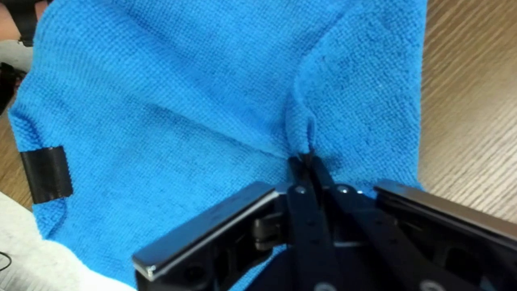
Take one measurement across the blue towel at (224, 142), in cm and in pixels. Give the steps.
Real span ~ 22.8 cm
Opposite edges: (17, 142), (418, 142)
Span in pixels = 418 - 17 = 401 px
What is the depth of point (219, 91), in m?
0.159
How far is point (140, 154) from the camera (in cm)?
17.6
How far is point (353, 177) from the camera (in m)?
0.162
